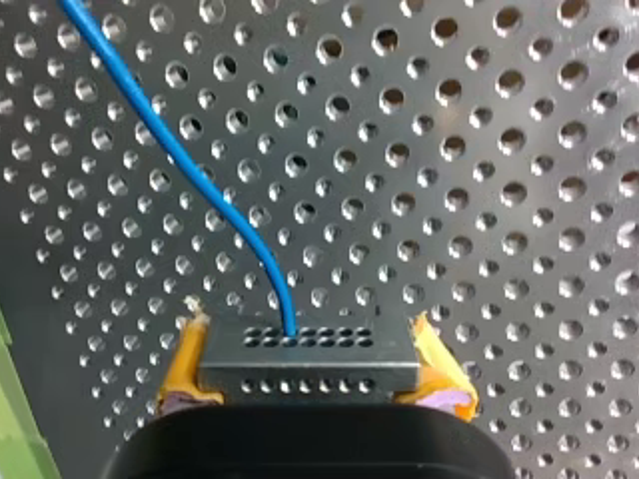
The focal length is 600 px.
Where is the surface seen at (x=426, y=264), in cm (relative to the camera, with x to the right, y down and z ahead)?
(4.4, 1.0, 24.7)

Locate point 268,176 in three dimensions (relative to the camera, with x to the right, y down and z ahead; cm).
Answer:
(-2.1, -2.5, 24.3)

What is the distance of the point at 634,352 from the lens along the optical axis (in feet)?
0.813

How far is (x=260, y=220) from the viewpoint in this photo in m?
0.255

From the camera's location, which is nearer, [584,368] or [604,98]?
[604,98]

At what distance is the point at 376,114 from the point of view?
0.737 feet

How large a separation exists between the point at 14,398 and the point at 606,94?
0.322 meters

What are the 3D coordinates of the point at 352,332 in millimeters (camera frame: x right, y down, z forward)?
(7, 19, 123)

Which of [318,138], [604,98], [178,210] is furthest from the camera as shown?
[178,210]

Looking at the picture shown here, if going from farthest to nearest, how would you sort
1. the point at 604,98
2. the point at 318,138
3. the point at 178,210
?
the point at 178,210, the point at 318,138, the point at 604,98

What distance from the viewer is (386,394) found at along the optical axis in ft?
0.379

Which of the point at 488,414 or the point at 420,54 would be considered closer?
the point at 420,54

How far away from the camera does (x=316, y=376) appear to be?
0.113 meters

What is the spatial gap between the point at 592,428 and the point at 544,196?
115mm

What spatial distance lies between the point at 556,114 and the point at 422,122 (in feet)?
0.149

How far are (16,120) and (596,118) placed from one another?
22.6 cm

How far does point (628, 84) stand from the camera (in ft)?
0.676

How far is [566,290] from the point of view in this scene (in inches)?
9.59

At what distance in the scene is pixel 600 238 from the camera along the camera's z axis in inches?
9.06

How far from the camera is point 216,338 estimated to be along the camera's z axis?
12.0cm

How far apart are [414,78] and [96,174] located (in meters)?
0.138

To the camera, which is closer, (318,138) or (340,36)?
(340,36)

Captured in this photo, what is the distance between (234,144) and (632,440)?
213 mm
